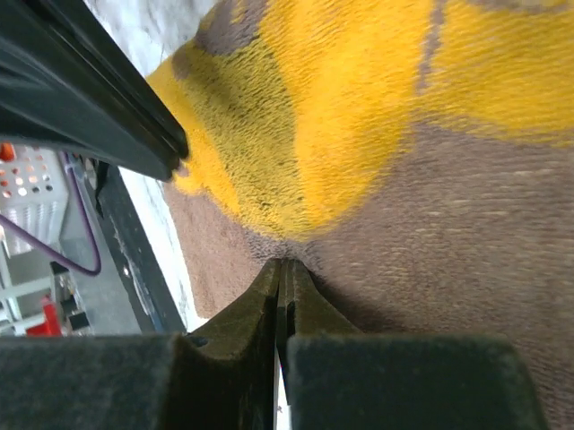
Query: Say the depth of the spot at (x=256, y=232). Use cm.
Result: ~15.5 cm
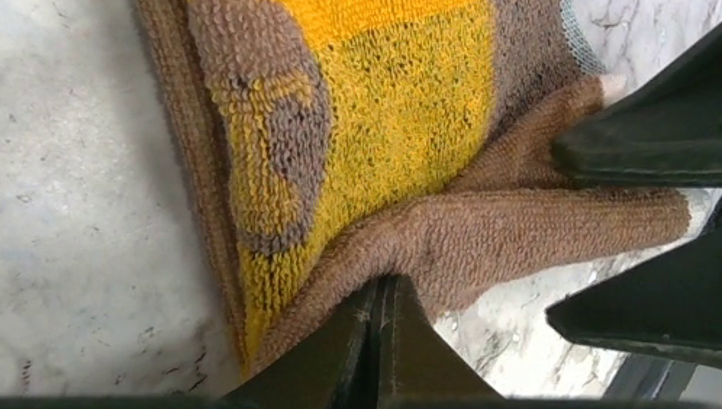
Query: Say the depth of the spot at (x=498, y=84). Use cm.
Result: ~16.2 cm
